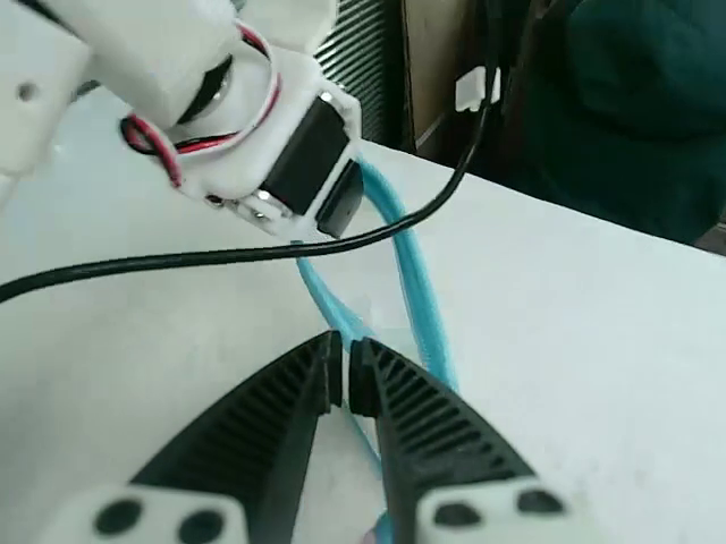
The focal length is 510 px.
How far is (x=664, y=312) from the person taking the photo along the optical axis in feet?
1.370

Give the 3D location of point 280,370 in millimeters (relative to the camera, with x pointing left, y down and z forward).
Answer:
(17, 24, 118)

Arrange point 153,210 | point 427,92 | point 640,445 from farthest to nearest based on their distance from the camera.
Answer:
1. point 427,92
2. point 153,210
3. point 640,445

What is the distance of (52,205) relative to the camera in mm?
528

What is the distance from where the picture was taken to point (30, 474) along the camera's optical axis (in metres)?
0.341

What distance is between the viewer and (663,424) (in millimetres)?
355

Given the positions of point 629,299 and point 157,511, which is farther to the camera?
point 629,299

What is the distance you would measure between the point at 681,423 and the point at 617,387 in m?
0.045

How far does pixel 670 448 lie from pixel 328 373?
32.0 centimetres

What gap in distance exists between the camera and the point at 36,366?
1.307 ft

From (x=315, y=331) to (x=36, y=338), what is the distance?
0.736 ft

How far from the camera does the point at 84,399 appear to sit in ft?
1.241

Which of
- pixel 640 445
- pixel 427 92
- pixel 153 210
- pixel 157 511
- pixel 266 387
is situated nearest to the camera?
pixel 157 511

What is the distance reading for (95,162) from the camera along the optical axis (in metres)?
0.576

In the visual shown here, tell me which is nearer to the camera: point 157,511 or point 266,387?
point 157,511

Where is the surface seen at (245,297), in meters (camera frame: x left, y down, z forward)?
(0.095, 0.029, 0.439)

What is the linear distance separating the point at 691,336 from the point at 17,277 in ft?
1.862

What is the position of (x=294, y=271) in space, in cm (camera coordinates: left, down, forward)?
(5.5, 0.7, 45.8)

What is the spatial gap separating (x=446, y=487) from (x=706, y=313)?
427mm

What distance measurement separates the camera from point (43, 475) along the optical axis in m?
0.341

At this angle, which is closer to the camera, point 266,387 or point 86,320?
point 266,387

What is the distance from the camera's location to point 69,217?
515mm

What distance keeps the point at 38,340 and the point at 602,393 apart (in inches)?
17.12
